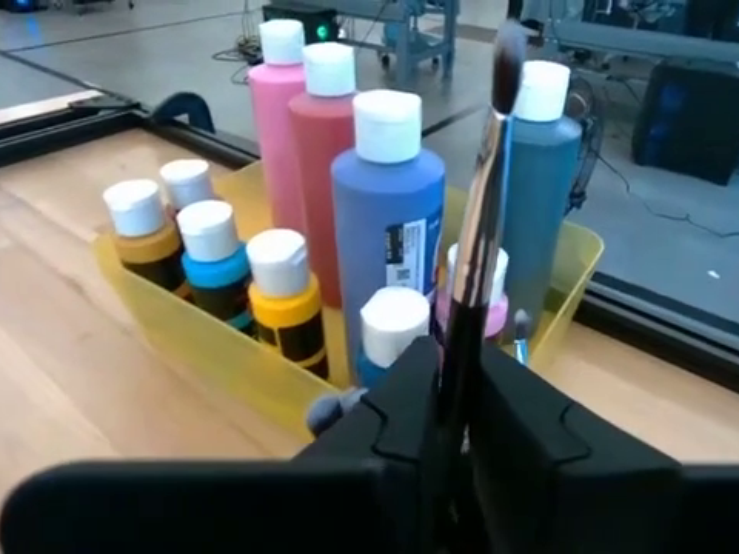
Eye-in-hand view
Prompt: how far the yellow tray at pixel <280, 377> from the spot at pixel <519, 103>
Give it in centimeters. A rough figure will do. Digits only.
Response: 17

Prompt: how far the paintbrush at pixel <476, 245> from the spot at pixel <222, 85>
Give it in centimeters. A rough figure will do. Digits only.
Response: 378

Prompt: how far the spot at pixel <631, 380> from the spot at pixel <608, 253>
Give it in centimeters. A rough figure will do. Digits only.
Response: 171

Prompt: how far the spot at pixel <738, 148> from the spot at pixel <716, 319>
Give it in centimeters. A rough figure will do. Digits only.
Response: 110

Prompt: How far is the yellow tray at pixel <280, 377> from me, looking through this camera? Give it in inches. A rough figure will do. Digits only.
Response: 9

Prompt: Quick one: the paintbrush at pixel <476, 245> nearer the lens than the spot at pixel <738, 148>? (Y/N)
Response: Y

